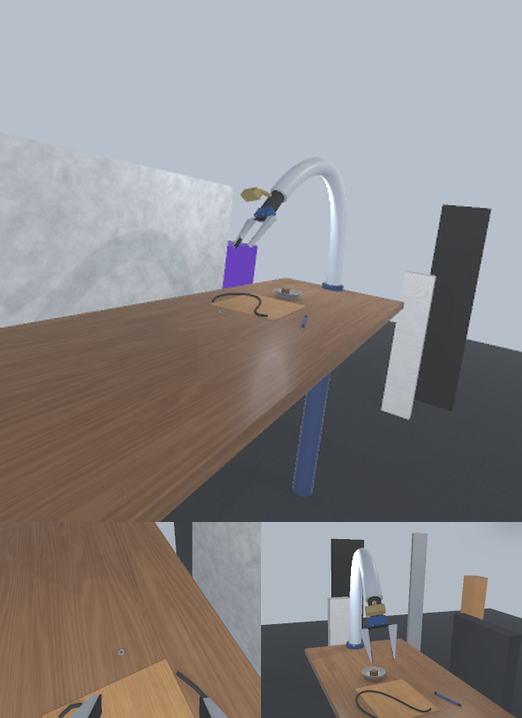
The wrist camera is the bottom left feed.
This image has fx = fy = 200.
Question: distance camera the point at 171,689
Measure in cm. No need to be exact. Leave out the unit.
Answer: 30

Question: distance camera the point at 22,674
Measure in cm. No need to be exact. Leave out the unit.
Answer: 38

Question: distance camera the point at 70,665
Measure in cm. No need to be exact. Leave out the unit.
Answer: 37

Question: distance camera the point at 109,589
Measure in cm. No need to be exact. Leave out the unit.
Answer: 44

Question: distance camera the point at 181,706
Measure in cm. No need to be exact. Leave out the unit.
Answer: 29

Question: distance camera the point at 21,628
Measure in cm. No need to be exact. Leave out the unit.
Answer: 44

